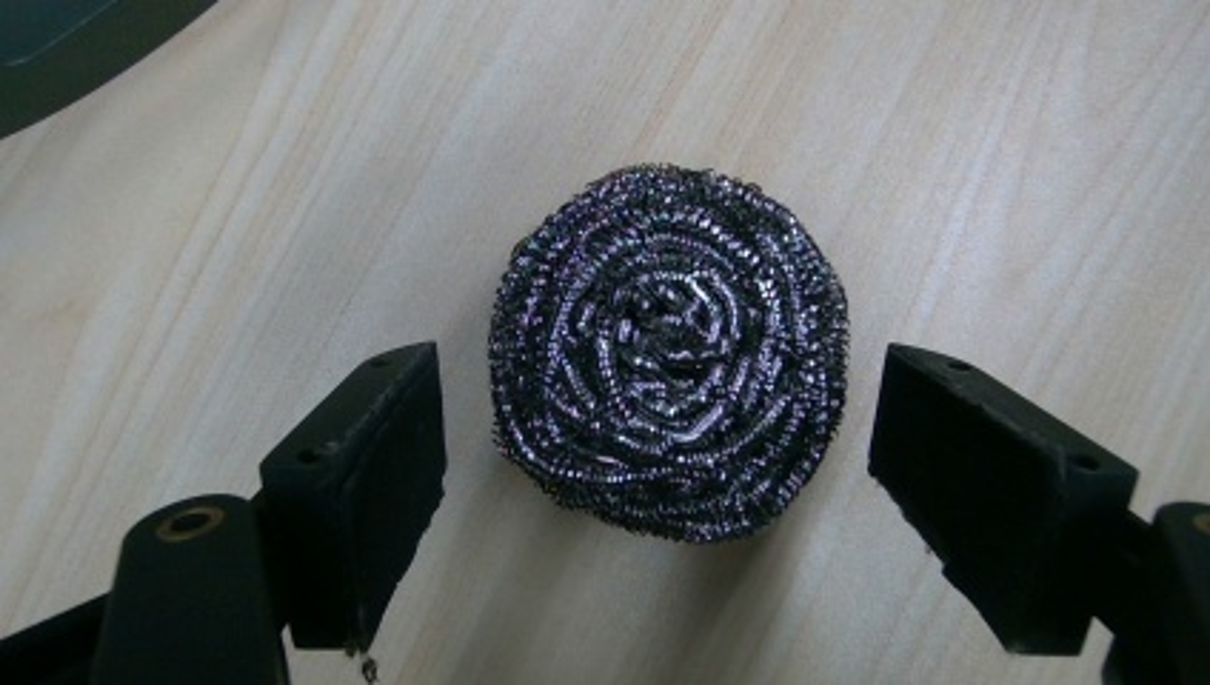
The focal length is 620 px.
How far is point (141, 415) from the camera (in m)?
0.127
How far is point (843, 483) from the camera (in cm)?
12.5
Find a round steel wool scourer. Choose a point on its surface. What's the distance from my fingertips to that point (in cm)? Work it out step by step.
Where the fingertips would meet: pixel (658, 384), depth ≈ 11.4 cm
Round steel wool scourer: pixel (669, 343), depth ≈ 8.7 cm
Ahead = object depth - fingertip depth = 8.7 - 11.4 = -2.7 cm
Right of the fingertips ≈ -0.1 cm
Down from the fingertips ≈ -0.7 cm
Total distance = √(ahead² + right² + down²) = √((-2.7)² + (-0.1)² + (-0.7)²) = 2.8 cm
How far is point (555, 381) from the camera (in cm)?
8.8
